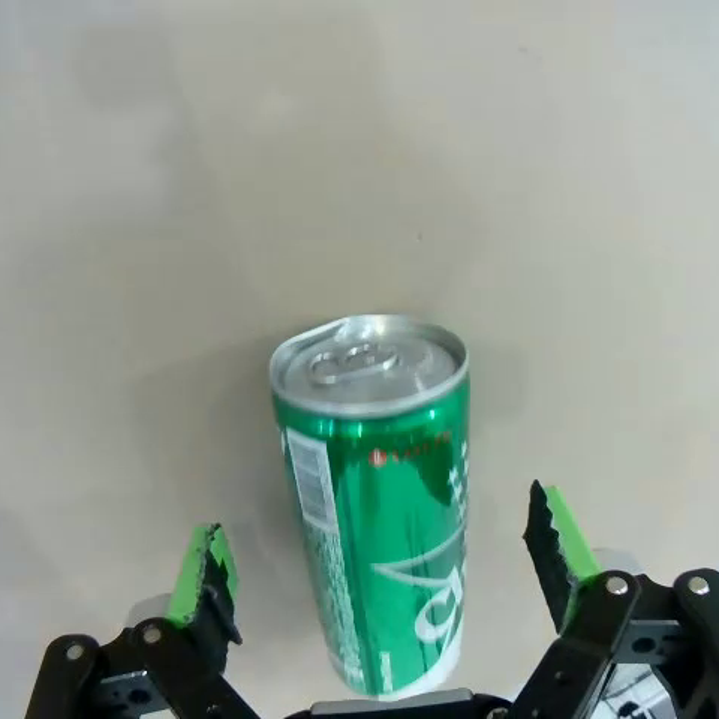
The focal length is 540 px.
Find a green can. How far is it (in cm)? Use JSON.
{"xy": [372, 388], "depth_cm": 12.8}
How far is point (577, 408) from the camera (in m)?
0.202
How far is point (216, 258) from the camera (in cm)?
14.2
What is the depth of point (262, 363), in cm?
15.9
